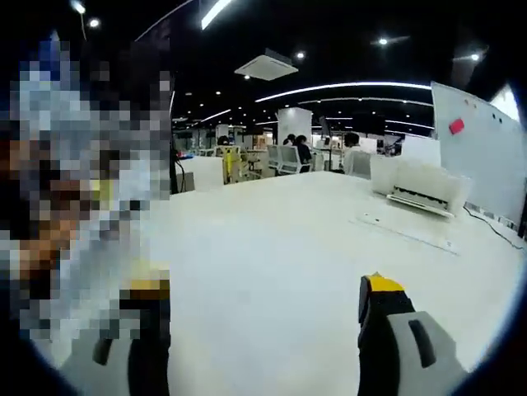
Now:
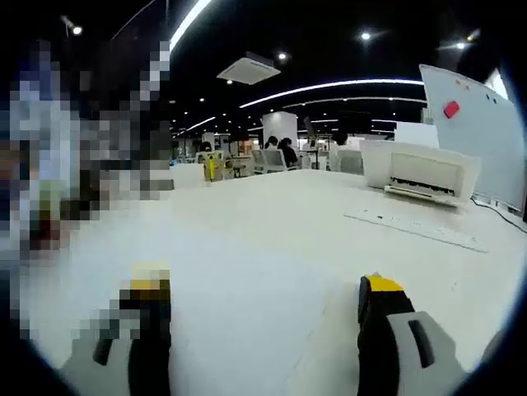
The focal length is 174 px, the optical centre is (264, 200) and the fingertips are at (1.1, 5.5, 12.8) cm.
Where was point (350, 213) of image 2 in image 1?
[356, 217]
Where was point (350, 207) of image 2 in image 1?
[356, 212]
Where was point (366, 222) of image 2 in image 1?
[367, 227]
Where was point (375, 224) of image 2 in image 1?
[374, 229]
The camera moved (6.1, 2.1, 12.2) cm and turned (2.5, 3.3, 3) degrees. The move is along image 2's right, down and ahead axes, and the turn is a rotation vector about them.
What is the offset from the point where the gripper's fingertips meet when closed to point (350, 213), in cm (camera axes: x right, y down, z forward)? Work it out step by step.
In image 1: (356, 217)
Lens distortion: small
Without the rotation = (356, 217) rotated by (-2.5, -3.3, -3) degrees = (345, 220)
Shift in y = 220 - 213 = 7 px, too small to triangulate
Depth by eye: about 26.3 cm
Right of the camera: about 14.4 cm
Down from the camera: about 2.2 cm
Offset = (right, down, depth) - fingertips = (14.4, 2.2, 26.3) - (1.1, 5.5, 12.8) = (13.3, -3.3, 13.5) cm
Between the fingers? no
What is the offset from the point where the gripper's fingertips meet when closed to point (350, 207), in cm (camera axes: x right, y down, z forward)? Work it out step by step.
In image 1: (356, 212)
Lens distortion: small
Without the rotation = (356, 212) rotated by (-2.5, -3.3, -3) degrees = (345, 215)
Shift in y = 215 - 207 = 8 px, too small to triangulate
Depth by eye: about 29.4 cm
Right of the camera: about 16.0 cm
Down from the camera: about 1.3 cm
Offset = (right, down, depth) - fingertips = (16.0, 1.3, 29.4) - (1.1, 5.5, 12.8) = (14.9, -4.2, 16.6) cm
Between the fingers? no
